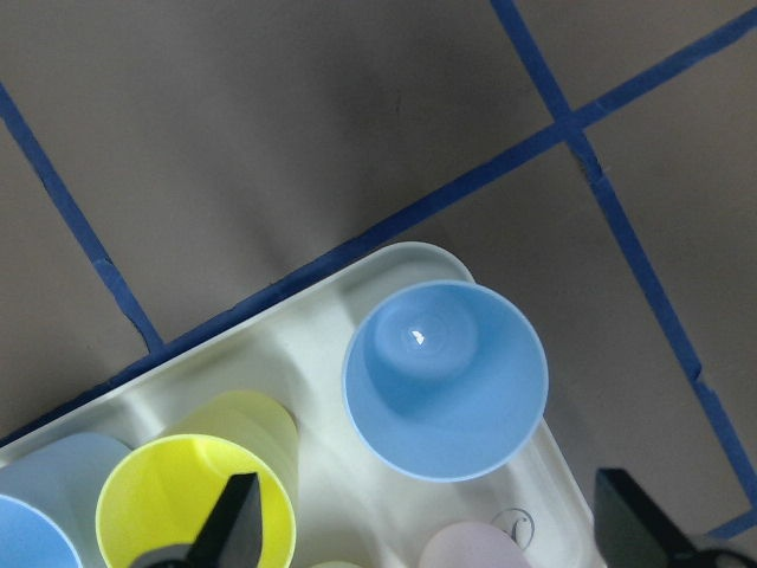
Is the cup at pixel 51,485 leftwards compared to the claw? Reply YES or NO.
YES.
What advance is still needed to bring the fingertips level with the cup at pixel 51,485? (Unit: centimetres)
Roughly 6.2cm.
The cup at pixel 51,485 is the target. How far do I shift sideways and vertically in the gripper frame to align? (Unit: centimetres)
Left by 15.0cm, down by 3.2cm.
